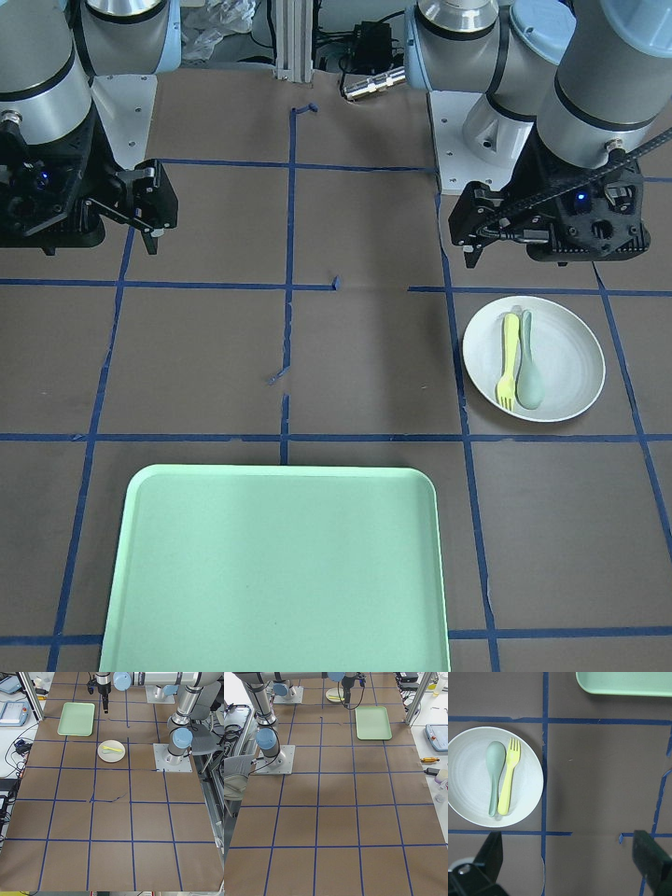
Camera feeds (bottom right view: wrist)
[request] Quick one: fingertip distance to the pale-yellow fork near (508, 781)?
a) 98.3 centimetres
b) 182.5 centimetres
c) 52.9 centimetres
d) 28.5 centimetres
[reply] d
